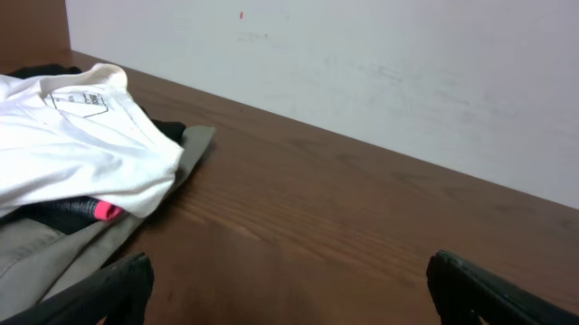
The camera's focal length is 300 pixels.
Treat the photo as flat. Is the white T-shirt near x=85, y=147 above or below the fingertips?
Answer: In the photo, the white T-shirt near x=85, y=147 is above the fingertips.
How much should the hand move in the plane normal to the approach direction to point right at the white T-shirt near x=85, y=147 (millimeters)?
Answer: It's 167 mm to the left and 21 mm down in the gripper's frame.
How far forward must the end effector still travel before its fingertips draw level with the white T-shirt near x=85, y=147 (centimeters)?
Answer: 14.8 cm ahead.
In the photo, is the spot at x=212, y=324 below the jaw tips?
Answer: Yes.
